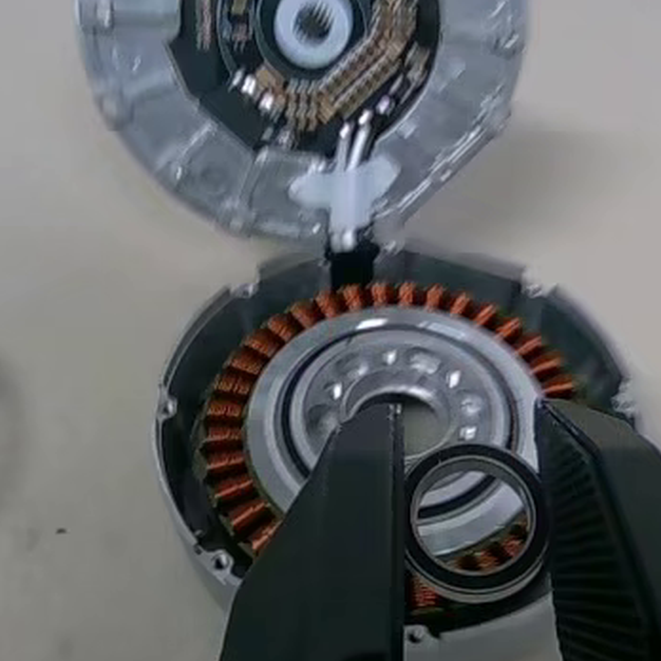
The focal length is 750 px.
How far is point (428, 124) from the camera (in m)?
0.165
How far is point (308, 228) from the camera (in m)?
0.167
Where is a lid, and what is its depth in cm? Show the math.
Location: (302, 54)
Opposite edges: (86, 65), (519, 65)
Size in pixels = 519 - 86 = 433 px
Actual size ≈ 8.9 cm
Depth = focal length × actual size / size in pixels = 750 × 8.9 / 433 = 15.4 cm
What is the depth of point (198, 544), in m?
0.130
